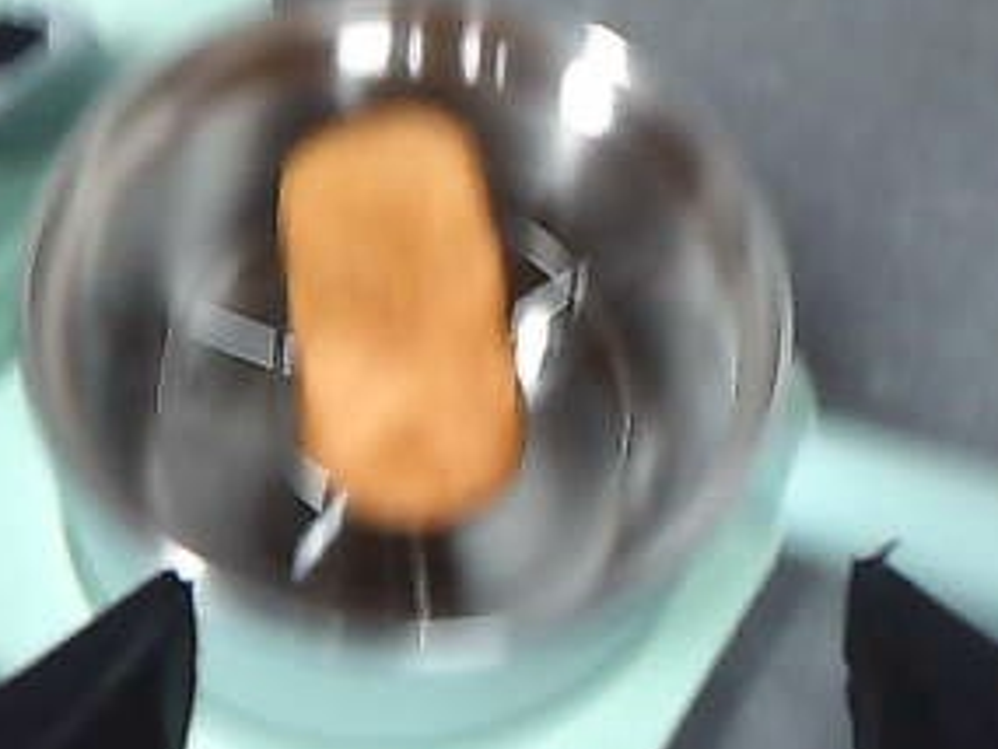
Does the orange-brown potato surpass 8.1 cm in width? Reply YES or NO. NO
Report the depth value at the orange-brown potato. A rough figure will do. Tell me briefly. Somewhere near 33 cm.
